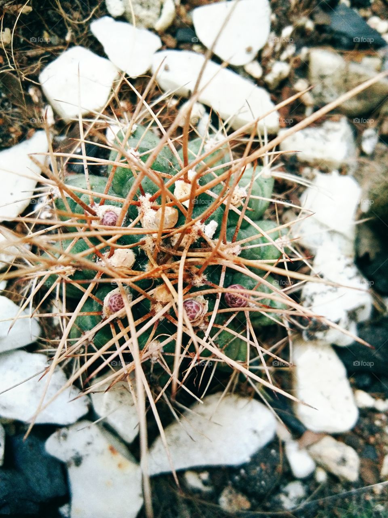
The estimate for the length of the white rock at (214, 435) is 53 millimetres.
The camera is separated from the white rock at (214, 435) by 217 millimetres.
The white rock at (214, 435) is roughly 29 millimetres across.
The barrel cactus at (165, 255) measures 75 millimetres across.
